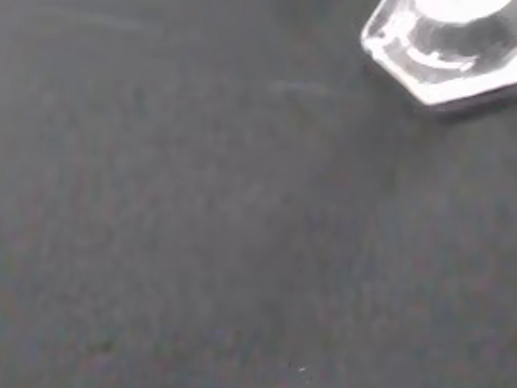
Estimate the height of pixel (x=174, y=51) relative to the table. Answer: 0 millimetres
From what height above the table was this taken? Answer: 188 millimetres
